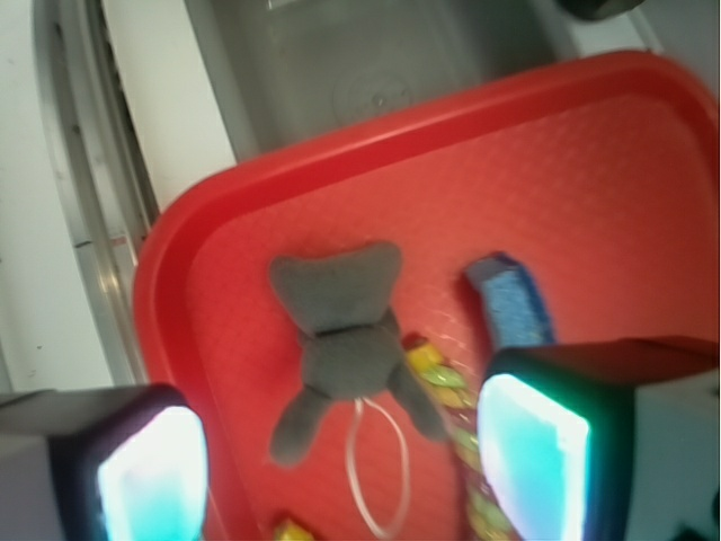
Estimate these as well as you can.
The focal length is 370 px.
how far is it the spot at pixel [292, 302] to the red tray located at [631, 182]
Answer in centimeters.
Approx. 16.4 centimeters.
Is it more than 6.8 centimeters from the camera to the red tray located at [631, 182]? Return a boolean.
True
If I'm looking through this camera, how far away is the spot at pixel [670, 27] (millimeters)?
Approx. 164 millimeters.
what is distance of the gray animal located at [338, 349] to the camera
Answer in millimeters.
Approx. 123 millimeters.
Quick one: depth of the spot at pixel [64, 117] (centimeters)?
Approx. 16.4 centimeters.
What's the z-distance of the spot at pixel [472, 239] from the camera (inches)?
Approx. 6.4 inches.
